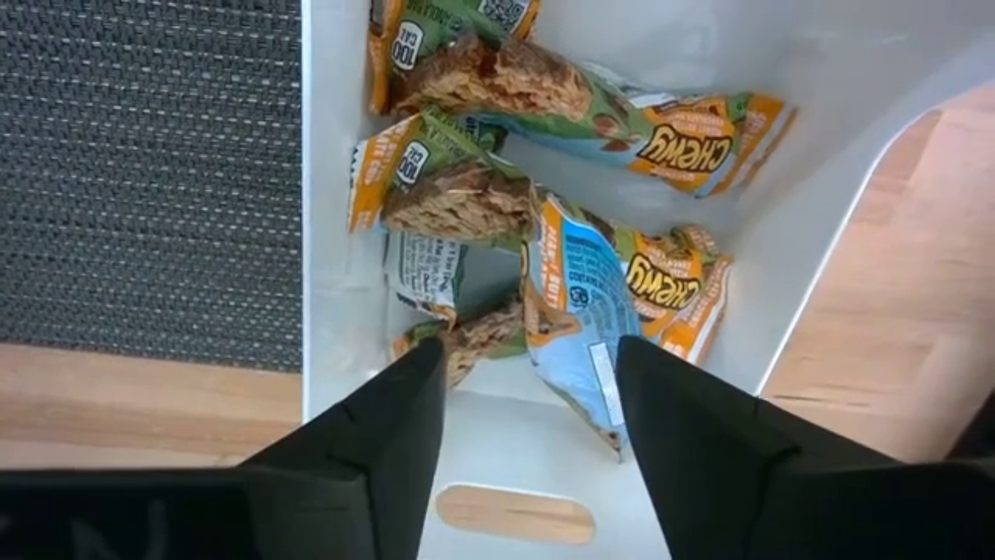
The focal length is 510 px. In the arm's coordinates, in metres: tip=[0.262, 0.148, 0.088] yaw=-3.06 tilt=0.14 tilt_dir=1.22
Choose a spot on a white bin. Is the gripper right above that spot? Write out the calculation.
White bin: pixel (324, 234)
Going straight down, the gripper lands at: (540, 275)
Offset right in the image ≈ -0.053 m
Offset up in the image ≈ 0.019 m
Image right, in the arm's axes = (cos(yaw), sin(yaw)) = (cos(-3.06), sin(-3.06)) = (-0.997, -0.082)
Image up, in the arm's axes = (-sin(yaw), cos(yaw)) = (0.082, -0.997)
Move = offset right × image right + offset up × image up = -0.053 × (-0.997, -0.082) + 0.019 × (0.082, -0.997) = (0.054, -0.015) m
Target = tip + move = (0.262, 0.148) + (0.054, -0.015) = (0.316, 0.133) m
Distance to move = √(0.054² + (-0.015)²) = 0.056 m
Lined up (within 0.02 m)? 0.056 ≥ 0.02, so no
